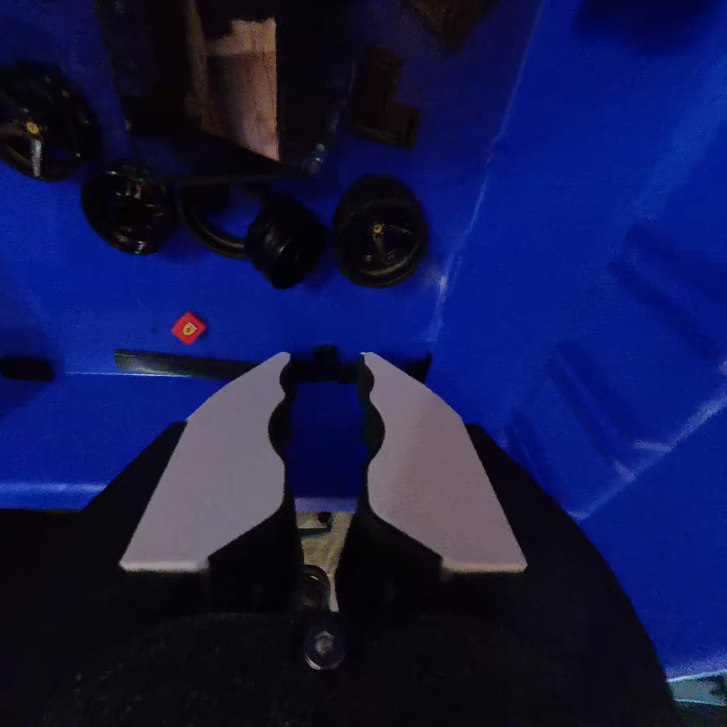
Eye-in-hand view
Is the spot at (615, 569) nearer the camera than the spot at (504, 205), or is it the reverse?
spot at (615, 569)
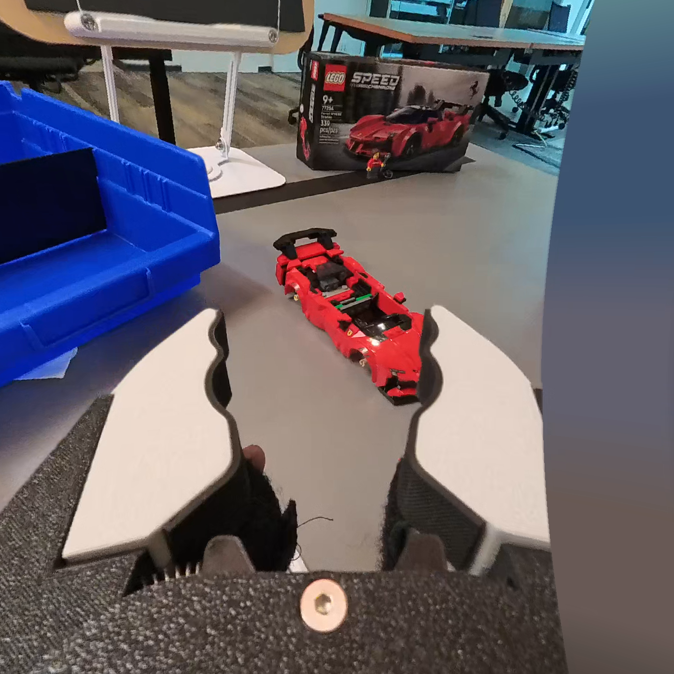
Is the spot at (158, 549) nearer the camera than the spot at (217, 122), or is it the reverse?
spot at (158, 549)
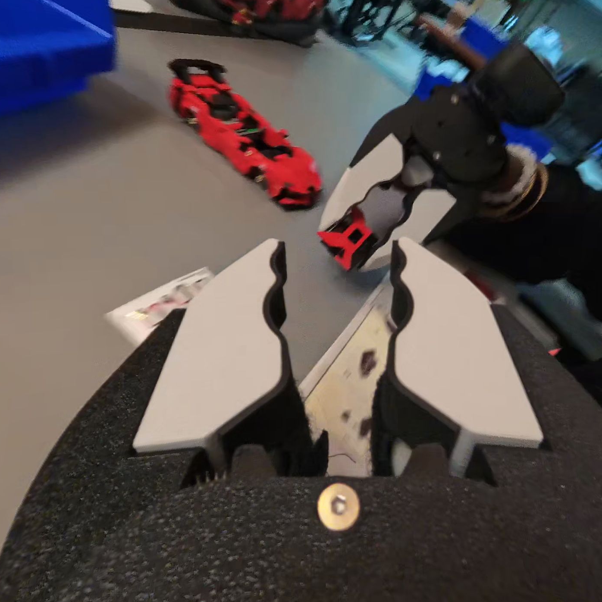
Is the spot at (511, 195) nearer the camera than the spot at (57, 46), or is it the reverse?
spot at (57, 46)
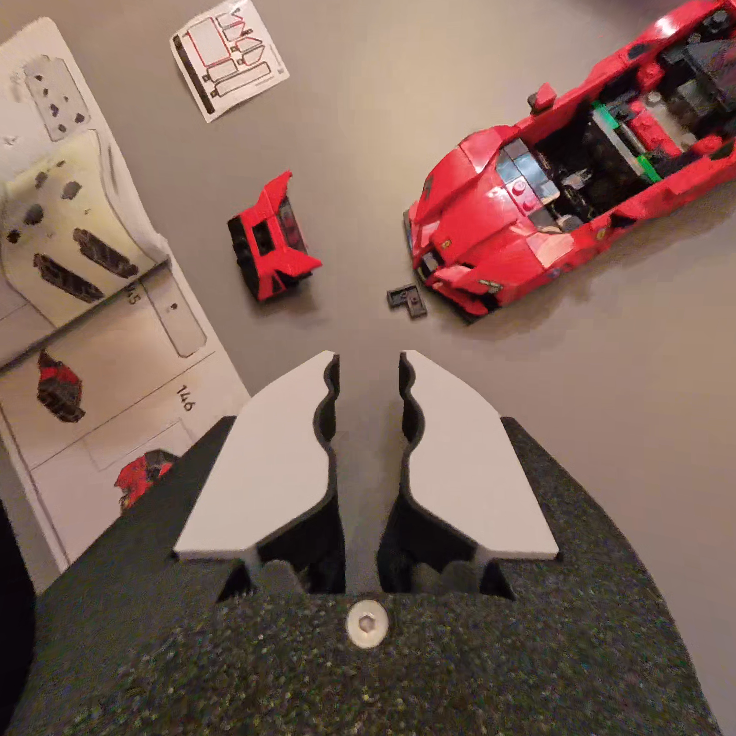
Is the spot at (503, 254) nearer the camera than the spot at (394, 179), or is it the reverse?
spot at (503, 254)
